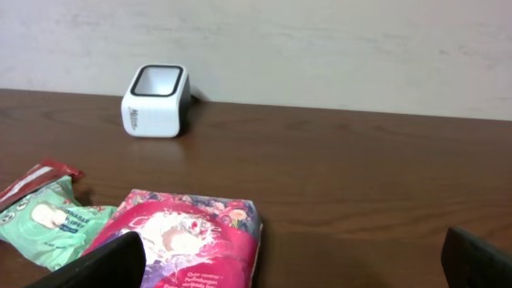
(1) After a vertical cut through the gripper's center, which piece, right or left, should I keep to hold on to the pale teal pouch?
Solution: left
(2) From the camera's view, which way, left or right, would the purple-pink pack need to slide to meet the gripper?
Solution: right
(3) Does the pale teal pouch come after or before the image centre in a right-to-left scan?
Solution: after
